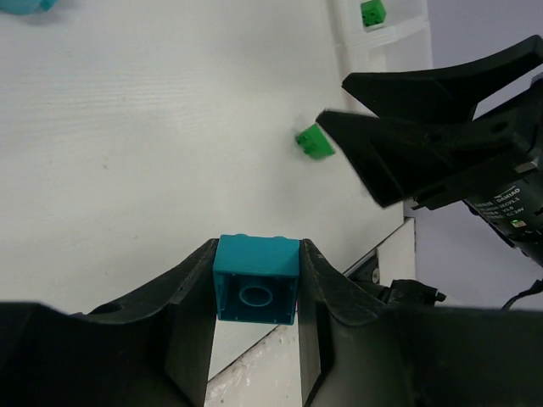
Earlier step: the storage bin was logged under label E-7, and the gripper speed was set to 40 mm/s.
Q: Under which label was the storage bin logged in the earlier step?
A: Label E-7
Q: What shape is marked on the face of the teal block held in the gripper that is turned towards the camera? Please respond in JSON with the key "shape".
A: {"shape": "circle"}
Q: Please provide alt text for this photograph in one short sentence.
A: A black robotic gripper holds a teal block above a pale work surface, with a second black gripper nearby.
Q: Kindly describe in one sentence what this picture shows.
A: The picture shows a teal block held between dark gripper fingers over a pale tabletop, with another black gripper at the right and green blocks lying in the background.
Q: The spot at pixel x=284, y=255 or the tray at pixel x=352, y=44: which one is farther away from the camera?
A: The tray at pixel x=352, y=44 is more distant.
